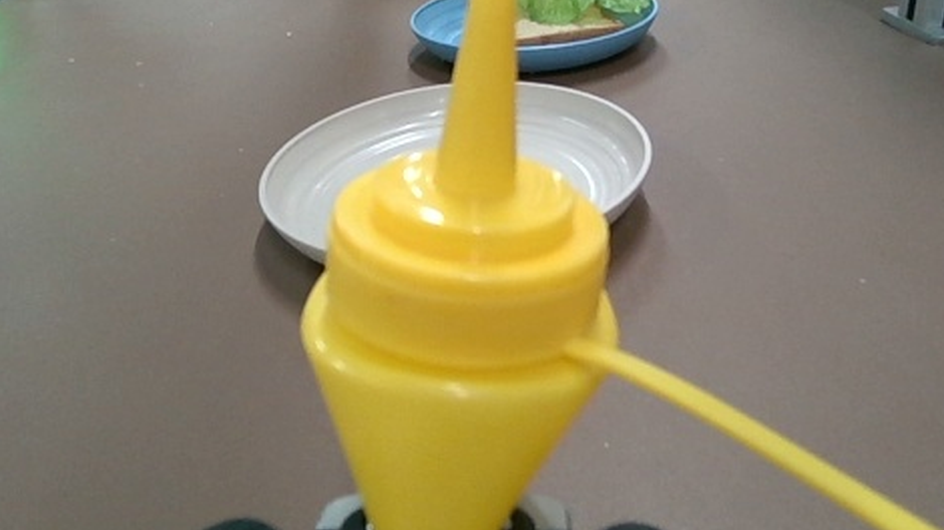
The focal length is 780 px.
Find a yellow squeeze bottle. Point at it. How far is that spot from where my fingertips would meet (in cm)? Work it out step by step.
Where the fingertips would meet: pixel (461, 467), depth ~ 16.4 cm
Yellow squeeze bottle: pixel (460, 282), depth ~ 8.6 cm
Ahead = object depth - fingertip depth = 8.6 - 16.4 = -7.8 cm
Right of the fingertips ~ 0.5 cm
Down from the fingertips ~ -4.9 cm
Straight-line distance = sqrt(ahead**2 + right**2 + down**2) = sqrt((-7.8)**2 + 0.5**2 + (-4.9)**2) = 9.2 cm
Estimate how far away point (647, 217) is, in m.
0.382
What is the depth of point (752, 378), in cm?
28.0
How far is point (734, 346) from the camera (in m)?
0.296
